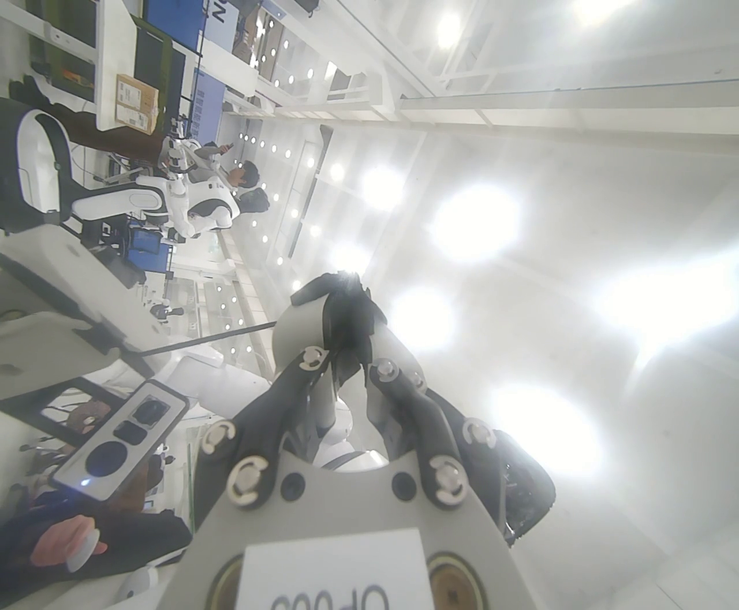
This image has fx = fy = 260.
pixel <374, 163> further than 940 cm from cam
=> no
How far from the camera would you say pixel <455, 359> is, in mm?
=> The camera is 4077 mm from pixel <455, 359>.
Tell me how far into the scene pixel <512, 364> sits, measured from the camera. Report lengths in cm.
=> That's 361.9 cm.
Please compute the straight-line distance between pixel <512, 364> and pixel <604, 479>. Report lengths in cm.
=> About 153.0 cm, straight-line.
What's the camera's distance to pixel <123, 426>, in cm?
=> Around 16.4 cm.
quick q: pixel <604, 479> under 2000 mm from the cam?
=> no
